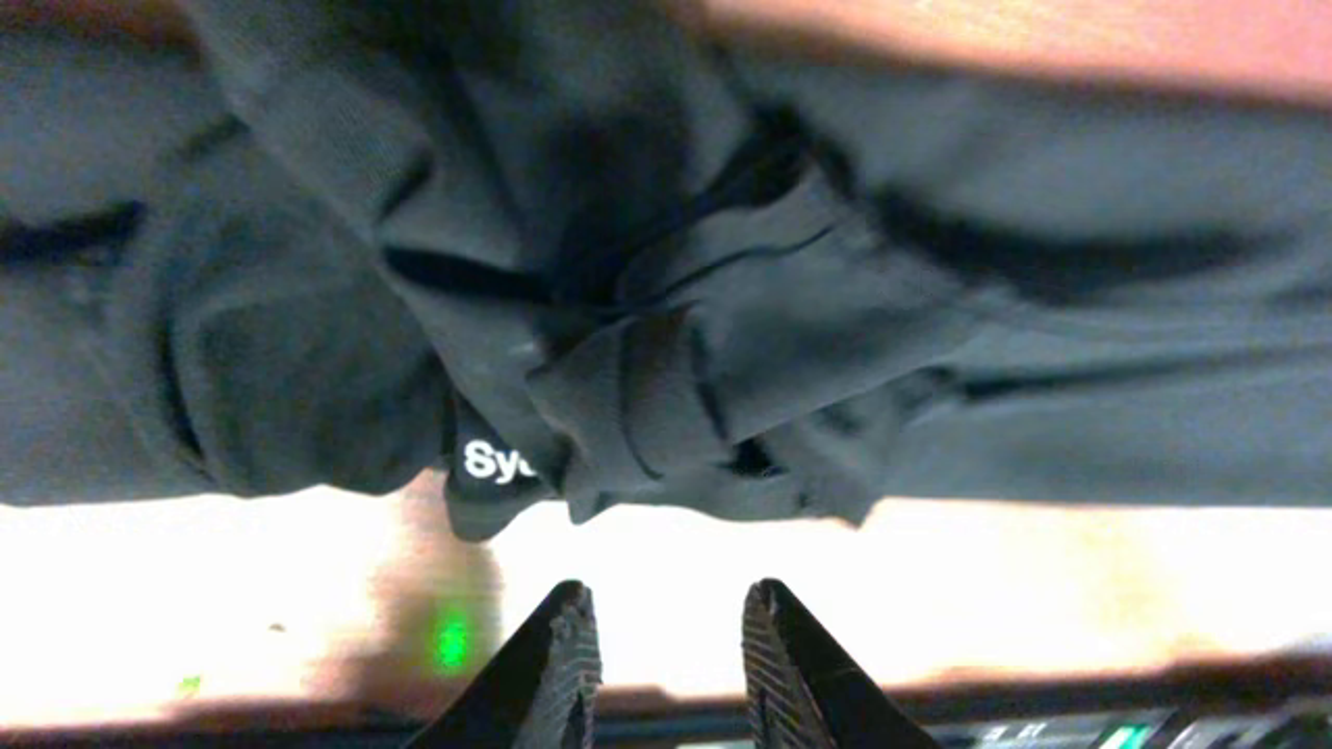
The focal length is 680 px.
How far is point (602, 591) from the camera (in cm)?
26.7
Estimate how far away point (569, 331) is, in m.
0.147
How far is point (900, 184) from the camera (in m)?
0.200
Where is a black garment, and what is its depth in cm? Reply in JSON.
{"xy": [798, 290], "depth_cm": 18.5}
